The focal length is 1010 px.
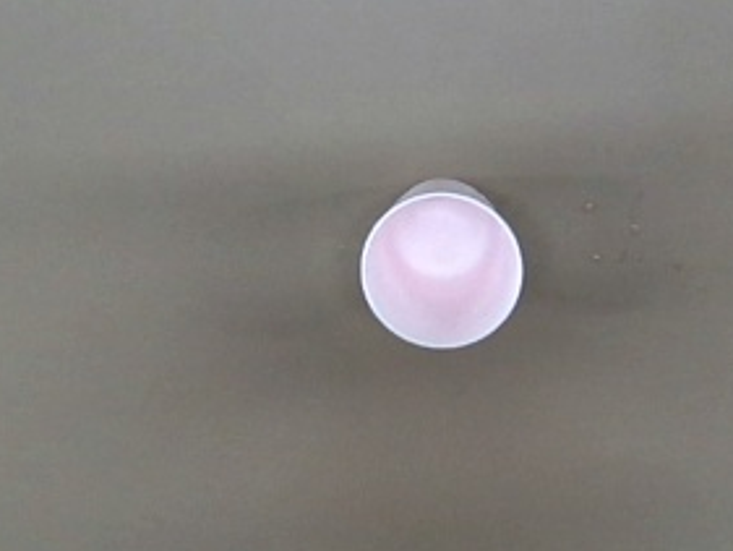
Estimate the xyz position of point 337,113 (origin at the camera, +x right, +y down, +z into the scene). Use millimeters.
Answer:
(-15, -87, 540)

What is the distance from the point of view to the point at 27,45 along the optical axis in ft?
1.770

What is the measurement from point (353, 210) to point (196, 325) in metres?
0.113

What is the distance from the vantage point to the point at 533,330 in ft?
1.873

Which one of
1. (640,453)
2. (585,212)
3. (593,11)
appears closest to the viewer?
(593,11)

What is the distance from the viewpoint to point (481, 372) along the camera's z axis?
1.903ft

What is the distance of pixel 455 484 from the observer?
0.602 m

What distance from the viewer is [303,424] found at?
23.52 inches

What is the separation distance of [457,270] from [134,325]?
19.2 cm

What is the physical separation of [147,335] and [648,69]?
0.315 metres

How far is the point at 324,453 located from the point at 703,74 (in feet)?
0.989

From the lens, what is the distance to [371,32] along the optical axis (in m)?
0.526

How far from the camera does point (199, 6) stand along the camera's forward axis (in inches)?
20.74

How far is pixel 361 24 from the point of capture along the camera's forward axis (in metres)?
0.524

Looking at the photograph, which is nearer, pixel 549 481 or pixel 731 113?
pixel 731 113

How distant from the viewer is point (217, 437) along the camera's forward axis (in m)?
0.603

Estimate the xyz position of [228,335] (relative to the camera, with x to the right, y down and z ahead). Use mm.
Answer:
(-78, 34, 583)

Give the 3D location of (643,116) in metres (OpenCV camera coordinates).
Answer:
(0.147, -0.085, 0.529)

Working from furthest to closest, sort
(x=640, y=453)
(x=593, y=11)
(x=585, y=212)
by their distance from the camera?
1. (x=640, y=453)
2. (x=585, y=212)
3. (x=593, y=11)

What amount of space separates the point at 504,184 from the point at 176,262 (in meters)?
0.188

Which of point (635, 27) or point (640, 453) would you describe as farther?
point (640, 453)

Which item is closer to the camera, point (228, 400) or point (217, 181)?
point (217, 181)

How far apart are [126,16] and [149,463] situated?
26.0 centimetres
